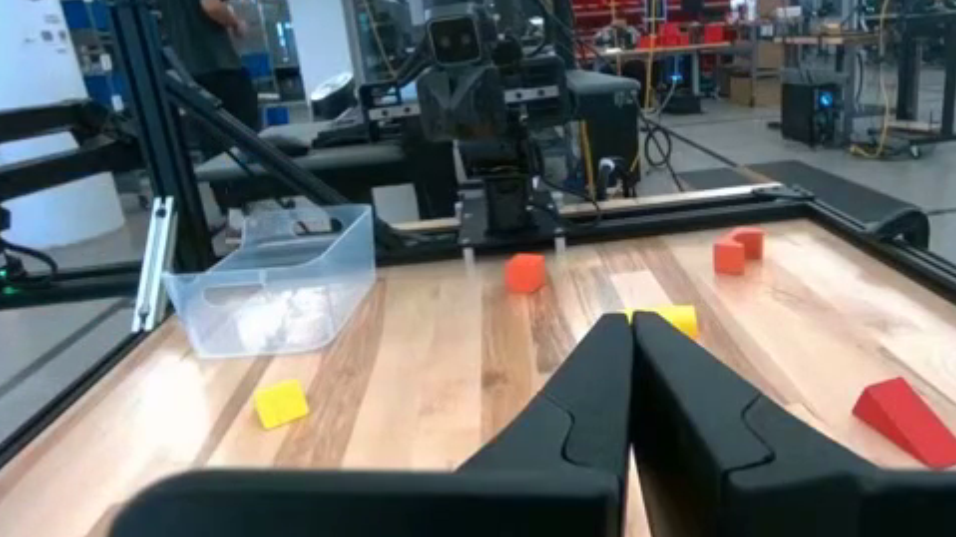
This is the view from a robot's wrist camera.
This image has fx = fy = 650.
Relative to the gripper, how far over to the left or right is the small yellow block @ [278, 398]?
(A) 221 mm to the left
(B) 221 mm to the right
(A) 221 mm to the left
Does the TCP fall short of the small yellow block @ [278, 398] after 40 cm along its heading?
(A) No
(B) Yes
(A) No
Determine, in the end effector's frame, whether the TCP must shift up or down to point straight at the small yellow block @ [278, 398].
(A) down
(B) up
(A) down
